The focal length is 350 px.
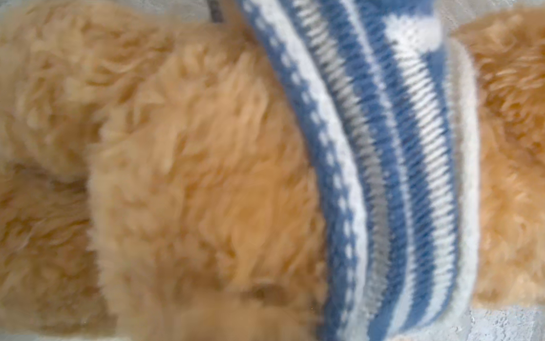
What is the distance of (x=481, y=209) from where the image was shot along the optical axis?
0.323ft

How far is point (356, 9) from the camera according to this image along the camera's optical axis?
0.078 m

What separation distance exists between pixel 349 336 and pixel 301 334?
0.014 m

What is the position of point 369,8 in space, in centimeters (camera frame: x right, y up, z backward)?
(2.3, 3.6, -7.8)

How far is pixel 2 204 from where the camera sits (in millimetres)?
120

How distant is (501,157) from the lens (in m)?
0.098

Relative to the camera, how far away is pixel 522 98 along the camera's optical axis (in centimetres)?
9.6

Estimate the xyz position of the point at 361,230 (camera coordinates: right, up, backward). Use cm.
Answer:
(2.1, -1.3, -8.0)

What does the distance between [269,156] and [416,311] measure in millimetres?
55

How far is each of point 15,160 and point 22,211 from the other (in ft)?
0.052

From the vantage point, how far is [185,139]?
87 millimetres

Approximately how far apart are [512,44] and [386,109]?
58 mm

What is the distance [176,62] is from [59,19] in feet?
0.141

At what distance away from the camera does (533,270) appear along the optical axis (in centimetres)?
11.4

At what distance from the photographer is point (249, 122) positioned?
0.276 feet

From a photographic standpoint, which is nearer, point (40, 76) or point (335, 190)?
point (335, 190)

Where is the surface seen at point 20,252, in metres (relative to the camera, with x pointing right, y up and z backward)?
(-0.073, -0.022, -0.116)

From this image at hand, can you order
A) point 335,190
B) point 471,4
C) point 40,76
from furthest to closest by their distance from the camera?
point 471,4 > point 40,76 > point 335,190

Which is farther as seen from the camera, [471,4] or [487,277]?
[471,4]

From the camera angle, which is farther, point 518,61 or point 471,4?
point 471,4

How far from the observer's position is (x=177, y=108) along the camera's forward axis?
0.088 metres

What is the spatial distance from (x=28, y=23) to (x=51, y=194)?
4.9 cm

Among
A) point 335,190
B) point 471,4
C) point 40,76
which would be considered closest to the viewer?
point 335,190
